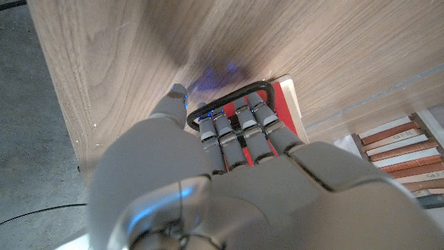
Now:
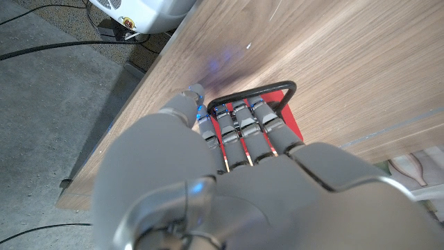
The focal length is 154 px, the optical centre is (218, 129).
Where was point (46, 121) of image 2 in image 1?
[57, 111]
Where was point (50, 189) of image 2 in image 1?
[78, 173]
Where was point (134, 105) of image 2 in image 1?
[59, 78]
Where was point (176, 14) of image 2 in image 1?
out of view
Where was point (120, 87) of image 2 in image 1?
hidden
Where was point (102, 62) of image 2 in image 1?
hidden
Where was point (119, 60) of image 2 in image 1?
hidden
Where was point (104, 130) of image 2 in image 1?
hidden
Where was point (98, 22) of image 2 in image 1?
out of view
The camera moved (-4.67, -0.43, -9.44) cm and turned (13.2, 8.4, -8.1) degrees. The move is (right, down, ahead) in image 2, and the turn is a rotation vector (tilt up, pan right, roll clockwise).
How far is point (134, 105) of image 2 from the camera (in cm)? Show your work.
Same point in image 1: (59, 78)
Lens distortion: small
Corrected for the turn = (59, 78) rotated by (-13.2, -8.4, 8.1) degrees = (26, 84)
Disparity in x = 26 - 134 = -108 px
Pixels from centre = 26 - 218 = -192 px
Depth = (focal length × move right - pixels from centre × move ahead) / disparity = (154 × (-4.67) - (-192) × (-9.44)) / (-108) = (-719.18 - 1812.48) / (-108) = -2531.66 / (-108) = 23.4 cm
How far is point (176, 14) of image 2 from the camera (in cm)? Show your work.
Same point in image 1: out of view, so can't triangulate
Estimated depth ≈ 62.2 cm
